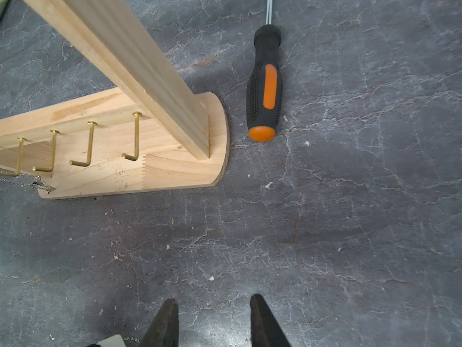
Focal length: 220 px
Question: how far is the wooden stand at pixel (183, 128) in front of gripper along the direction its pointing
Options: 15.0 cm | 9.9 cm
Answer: 9.9 cm

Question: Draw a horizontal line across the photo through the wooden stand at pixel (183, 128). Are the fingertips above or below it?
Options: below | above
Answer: below

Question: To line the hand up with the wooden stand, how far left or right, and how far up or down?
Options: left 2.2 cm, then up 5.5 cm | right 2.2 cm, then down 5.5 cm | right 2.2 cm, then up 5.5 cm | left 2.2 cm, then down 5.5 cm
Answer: left 2.2 cm, then up 5.5 cm

